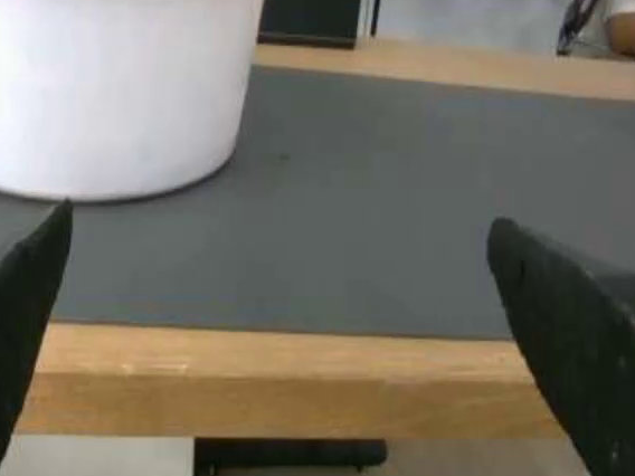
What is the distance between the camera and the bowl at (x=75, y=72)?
239 millimetres
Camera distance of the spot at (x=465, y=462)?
1356 millimetres
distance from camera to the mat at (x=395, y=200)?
348 millimetres
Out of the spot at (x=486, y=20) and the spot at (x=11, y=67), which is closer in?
the spot at (x=11, y=67)
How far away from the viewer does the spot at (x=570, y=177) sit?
433 millimetres
